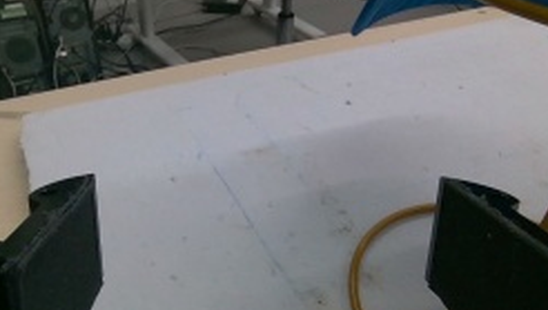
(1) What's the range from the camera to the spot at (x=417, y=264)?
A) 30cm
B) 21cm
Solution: A
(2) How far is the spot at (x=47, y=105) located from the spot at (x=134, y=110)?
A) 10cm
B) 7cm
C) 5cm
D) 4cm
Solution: A
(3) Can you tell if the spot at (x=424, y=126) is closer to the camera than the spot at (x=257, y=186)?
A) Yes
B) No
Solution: B
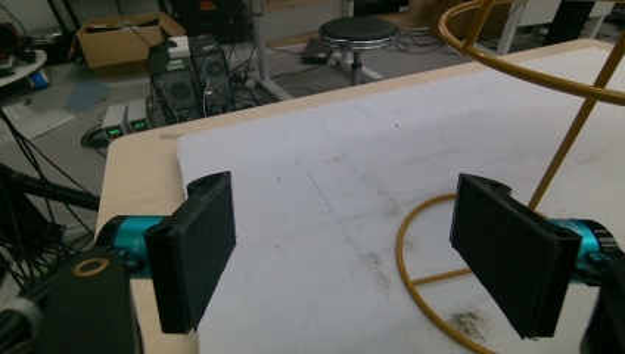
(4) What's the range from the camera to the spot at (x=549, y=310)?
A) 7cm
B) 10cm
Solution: A
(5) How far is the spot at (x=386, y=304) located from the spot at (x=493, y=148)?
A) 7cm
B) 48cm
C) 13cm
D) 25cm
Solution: D
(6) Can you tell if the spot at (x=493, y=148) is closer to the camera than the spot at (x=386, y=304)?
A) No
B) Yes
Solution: A
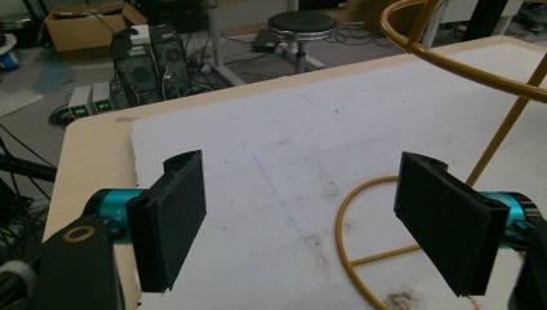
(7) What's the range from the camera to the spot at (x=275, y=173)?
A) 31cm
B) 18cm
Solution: A
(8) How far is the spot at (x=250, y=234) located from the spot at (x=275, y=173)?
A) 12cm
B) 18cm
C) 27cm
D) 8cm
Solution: D
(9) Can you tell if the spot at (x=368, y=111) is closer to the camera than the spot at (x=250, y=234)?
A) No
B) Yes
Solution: A
